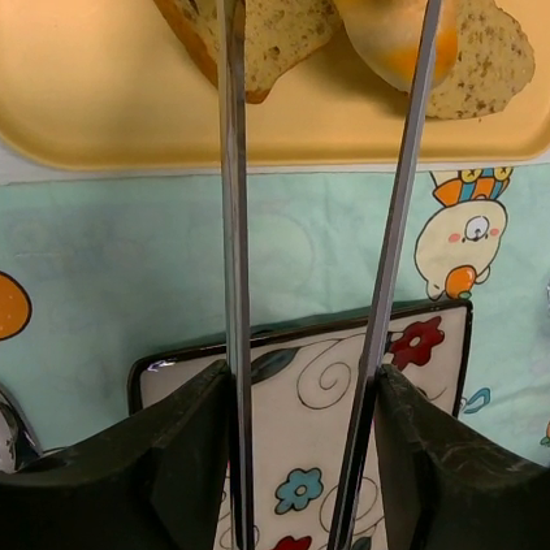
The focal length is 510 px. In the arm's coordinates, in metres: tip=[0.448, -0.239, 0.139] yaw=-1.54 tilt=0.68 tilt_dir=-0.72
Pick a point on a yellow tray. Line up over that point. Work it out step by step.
Yellow tray: pixel (85, 83)
Where the gripper would land: (192, 264)
Offset right in the picture ≈ -0.036 m
Offset up in the picture ≈ 0.080 m
Picture right, in the arm's axes = (cos(yaw), sin(yaw)) = (cos(-1.54), sin(-1.54)) = (0.031, -1.000)
Picture up, in the arm's axes = (-sin(yaw), cos(yaw)) = (1.000, 0.031)
Move = offset right · picture right + offset up · picture up = -0.036 · (0.031, -1.000) + 0.080 · (1.000, 0.031) = (0.079, 0.038) m
New position = tip + move = (0.448, -0.239) + (0.079, 0.038) = (0.527, -0.201) m
Length of the move = √(0.079² + 0.038²) = 0.088 m
Lined up to begin with (within 0.02 m)? 0.088 ≥ 0.02, so no
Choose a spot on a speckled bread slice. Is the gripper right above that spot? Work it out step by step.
Speckled bread slice: pixel (284, 29)
Where the gripper would land: (192, 264)
Offset right in the picture ≈ 0.038 m
Offset up in the picture ≈ 0.099 m
Picture right, in the arm's axes = (cos(yaw), sin(yaw)) = (cos(-1.54), sin(-1.54)) = (0.031, -1.000)
Picture up, in the arm's axes = (-sin(yaw), cos(yaw)) = (1.000, 0.031)
Move = offset right · picture right + offset up · picture up = 0.038 · (0.031, -1.000) + 0.099 · (1.000, 0.031) = (0.100, -0.035) m
New position = tip + move = (0.448, -0.239) + (0.100, -0.035) = (0.548, -0.274) m
Length of the move = √(0.100² + (-0.035)²) = 0.106 m
Lined up (within 0.02 m)? 0.106 ≥ 0.02, so no
